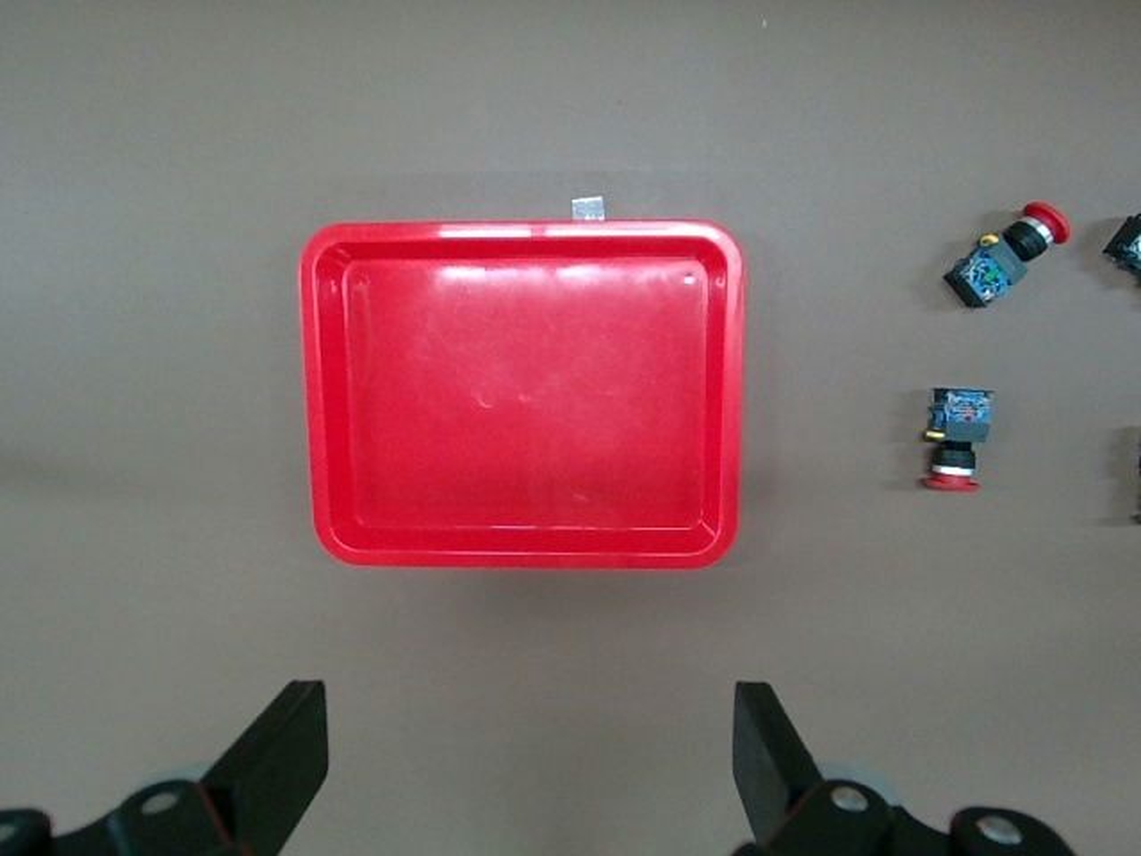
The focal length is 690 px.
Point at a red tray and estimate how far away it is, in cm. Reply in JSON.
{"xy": [525, 384], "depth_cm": 54.8}
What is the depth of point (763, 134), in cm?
51.5
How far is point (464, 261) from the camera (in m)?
0.535
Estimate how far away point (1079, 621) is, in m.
0.563
